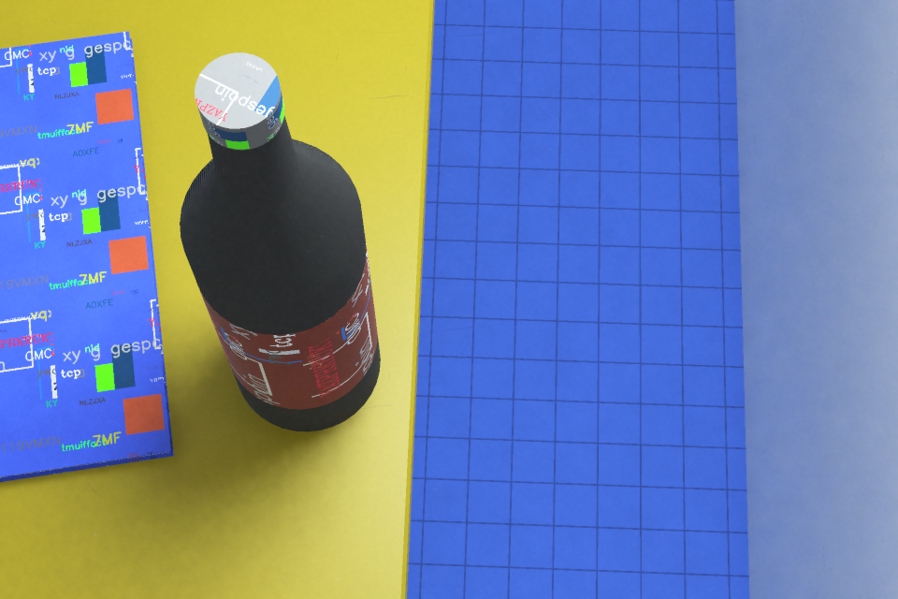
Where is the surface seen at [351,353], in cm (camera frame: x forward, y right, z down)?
(77.4, -4.6, 2.5)

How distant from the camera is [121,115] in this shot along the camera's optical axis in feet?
2.970

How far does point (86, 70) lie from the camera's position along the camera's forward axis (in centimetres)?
91.5

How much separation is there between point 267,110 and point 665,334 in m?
1.335

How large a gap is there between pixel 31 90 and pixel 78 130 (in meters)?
0.037

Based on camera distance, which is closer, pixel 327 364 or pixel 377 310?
pixel 327 364

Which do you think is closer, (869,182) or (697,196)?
(869,182)

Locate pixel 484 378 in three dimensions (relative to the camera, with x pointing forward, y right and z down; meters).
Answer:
(1.857, 0.039, 0.088)

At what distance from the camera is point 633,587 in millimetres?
1775

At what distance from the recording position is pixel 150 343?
33.81 inches

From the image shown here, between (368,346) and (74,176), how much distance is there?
0.208 meters

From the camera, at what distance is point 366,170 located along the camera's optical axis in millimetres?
903

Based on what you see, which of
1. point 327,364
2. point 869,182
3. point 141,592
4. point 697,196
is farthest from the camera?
point 697,196

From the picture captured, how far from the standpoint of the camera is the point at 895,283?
1.201 meters

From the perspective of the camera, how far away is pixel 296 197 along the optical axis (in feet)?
2.115

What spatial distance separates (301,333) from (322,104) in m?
0.238

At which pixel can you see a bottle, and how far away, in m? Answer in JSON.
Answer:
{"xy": [280, 255], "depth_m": 0.658}

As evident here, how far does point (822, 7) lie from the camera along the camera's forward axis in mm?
1495
